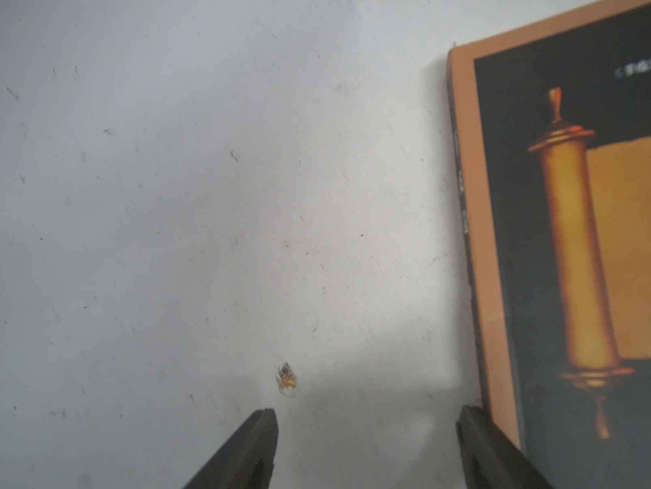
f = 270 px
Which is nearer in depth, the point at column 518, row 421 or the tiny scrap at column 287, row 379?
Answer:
The point at column 518, row 421
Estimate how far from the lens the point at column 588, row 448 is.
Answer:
8.2 centimetres
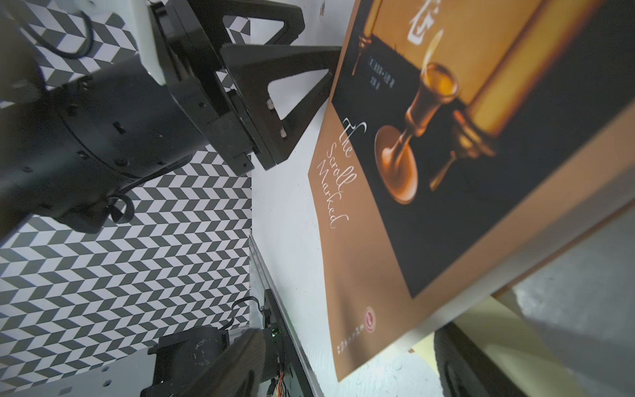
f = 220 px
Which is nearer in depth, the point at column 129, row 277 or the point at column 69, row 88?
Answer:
The point at column 69, row 88
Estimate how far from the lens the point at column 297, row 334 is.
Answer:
26.9 centimetres
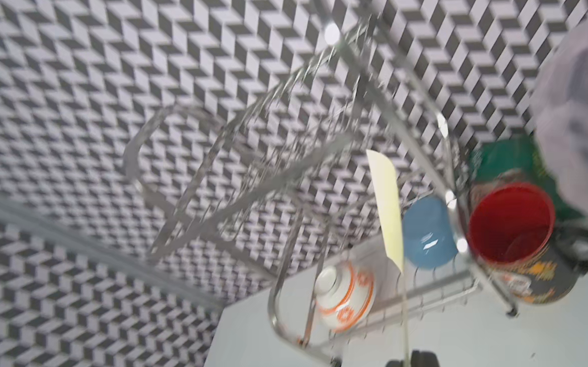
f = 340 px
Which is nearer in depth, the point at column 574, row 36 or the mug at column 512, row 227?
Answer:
The point at column 574, row 36
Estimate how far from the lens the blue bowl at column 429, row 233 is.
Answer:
42.7 centimetres
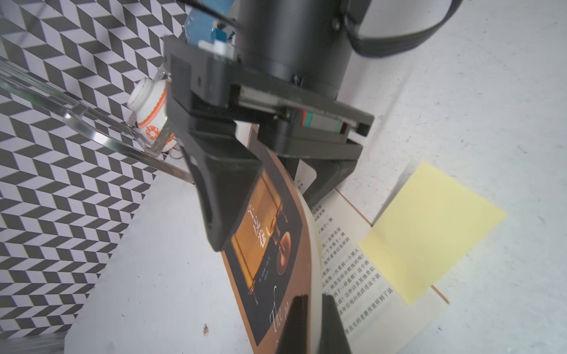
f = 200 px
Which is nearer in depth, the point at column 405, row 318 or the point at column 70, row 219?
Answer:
The point at column 405, row 318
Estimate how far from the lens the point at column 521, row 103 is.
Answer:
13.6 centimetres
